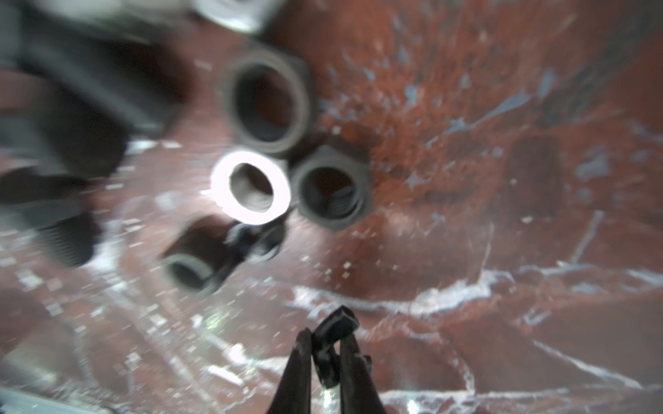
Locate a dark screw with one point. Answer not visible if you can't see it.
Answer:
[339, 320]
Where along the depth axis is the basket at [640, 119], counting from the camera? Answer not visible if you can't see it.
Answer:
not visible
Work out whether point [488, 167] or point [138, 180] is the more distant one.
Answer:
Point [138, 180].
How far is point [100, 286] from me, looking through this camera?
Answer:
Approximately 13.5 centimetres.
